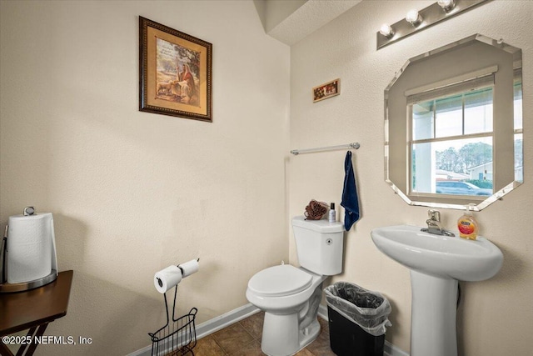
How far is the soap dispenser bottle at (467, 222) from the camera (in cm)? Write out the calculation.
Endpoints: (467, 205), (467, 239)
Actual span ~ 17.6 cm
Span in the image = 239 - 205 = 34 px
Focal length ~ 240 px
Distance = focal length * actual span / span in the image = 240 * 17.6 / 34 = 124.2 cm
